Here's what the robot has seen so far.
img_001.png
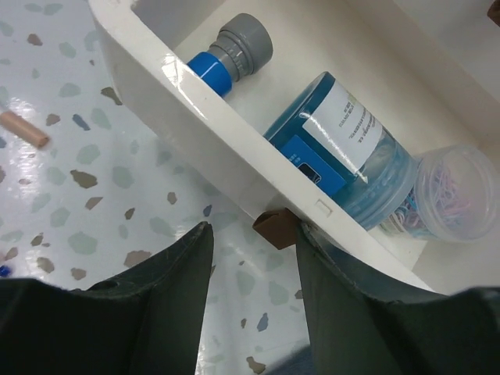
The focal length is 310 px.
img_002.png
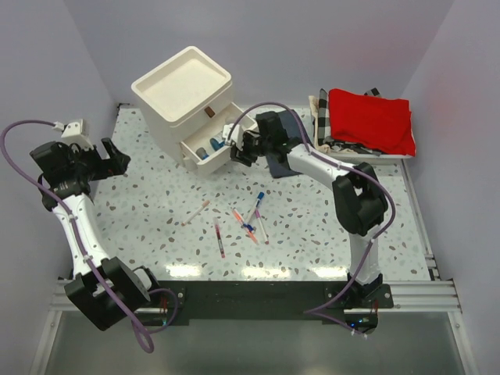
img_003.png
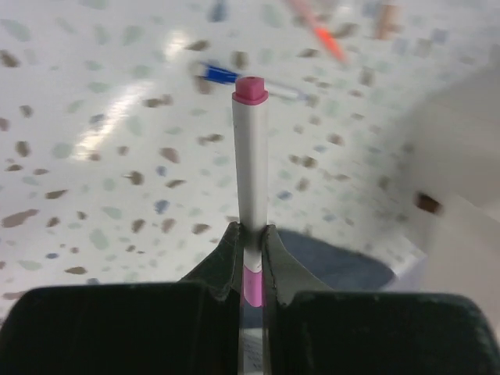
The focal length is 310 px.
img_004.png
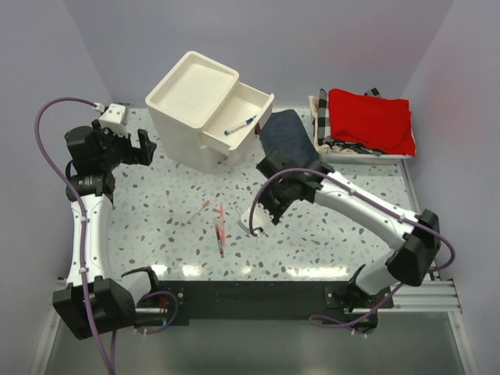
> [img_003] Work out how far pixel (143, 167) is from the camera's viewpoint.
29.2 cm
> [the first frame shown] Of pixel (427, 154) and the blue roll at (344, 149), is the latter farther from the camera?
No
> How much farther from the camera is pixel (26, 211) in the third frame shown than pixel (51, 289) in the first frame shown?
23.3 cm
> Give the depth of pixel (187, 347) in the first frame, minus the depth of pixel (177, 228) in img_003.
-24.8 cm
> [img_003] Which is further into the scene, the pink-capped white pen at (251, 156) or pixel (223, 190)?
Pixel (223, 190)
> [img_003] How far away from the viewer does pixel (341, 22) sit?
28.9 cm
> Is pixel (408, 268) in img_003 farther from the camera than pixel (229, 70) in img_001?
Yes
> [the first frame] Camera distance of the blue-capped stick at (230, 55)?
17.4 cm
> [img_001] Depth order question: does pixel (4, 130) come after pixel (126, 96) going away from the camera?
Yes
